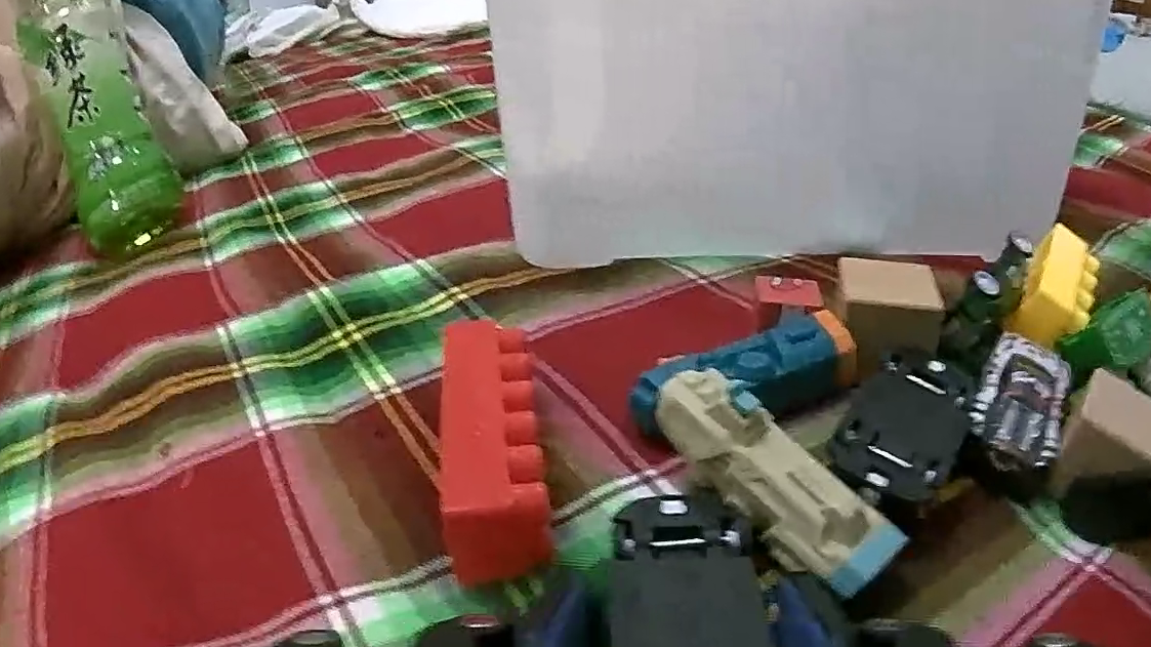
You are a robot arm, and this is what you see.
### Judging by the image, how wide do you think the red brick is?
~0.023 m.

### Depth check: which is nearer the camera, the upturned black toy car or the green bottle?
The upturned black toy car.

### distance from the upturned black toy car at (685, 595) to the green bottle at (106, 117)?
~0.399 m.

